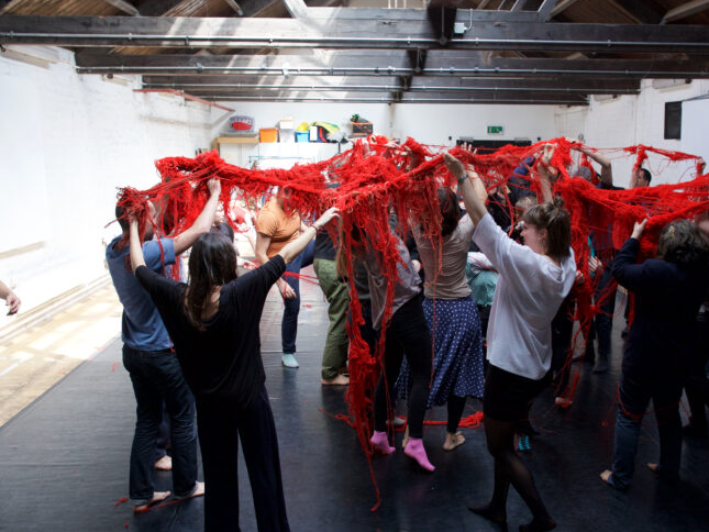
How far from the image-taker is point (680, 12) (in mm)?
7555

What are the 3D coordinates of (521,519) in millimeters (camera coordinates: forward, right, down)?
(2992, 773, 1173)

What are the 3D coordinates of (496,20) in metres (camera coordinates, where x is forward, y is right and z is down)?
(6.10, 1.29, -2.22)

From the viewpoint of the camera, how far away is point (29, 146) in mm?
7021

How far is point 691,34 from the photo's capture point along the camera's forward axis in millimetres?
5909

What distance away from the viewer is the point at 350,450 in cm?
376

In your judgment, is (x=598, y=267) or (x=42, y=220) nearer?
(x=598, y=267)

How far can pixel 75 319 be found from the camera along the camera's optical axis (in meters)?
7.56

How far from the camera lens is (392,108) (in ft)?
54.8

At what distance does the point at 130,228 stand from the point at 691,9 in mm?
6946

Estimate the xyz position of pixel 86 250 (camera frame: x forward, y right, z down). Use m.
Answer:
(8.84, -3.36, -0.19)

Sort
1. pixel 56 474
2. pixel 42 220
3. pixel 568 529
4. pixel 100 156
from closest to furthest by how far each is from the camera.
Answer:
pixel 568 529, pixel 56 474, pixel 42 220, pixel 100 156

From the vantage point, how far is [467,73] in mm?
7963

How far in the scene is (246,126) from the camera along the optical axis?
54.8 ft

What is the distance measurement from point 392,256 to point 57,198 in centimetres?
595

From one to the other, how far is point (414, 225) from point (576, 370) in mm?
2505

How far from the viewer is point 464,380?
353 centimetres

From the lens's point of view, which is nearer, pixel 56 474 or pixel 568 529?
pixel 568 529

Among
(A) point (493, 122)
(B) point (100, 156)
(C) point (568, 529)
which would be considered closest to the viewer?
(C) point (568, 529)

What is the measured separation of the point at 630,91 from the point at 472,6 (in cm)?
506

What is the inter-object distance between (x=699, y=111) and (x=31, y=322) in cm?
793

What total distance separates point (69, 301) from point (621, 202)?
667 centimetres

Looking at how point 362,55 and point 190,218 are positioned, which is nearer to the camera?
point 190,218
